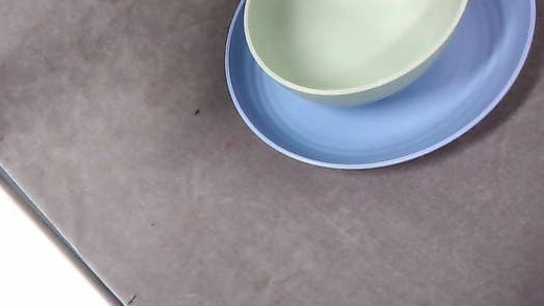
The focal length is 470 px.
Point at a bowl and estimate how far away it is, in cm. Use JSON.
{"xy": [344, 36], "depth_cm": 35.0}
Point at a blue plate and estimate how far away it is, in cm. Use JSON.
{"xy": [402, 127], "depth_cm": 31.7}
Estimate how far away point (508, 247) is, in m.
0.28
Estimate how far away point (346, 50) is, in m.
0.35
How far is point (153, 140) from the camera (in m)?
0.39
